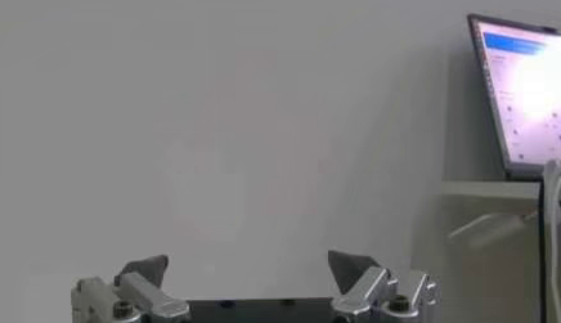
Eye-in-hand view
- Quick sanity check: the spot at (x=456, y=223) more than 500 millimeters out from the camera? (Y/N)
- Y
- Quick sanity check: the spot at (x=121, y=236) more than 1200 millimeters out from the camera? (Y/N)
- N
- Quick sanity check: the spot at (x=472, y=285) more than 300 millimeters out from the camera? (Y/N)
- Y
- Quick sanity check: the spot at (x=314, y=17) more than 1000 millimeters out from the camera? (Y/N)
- N
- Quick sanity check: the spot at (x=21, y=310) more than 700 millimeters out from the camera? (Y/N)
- N
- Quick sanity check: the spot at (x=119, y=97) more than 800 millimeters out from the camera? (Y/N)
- N
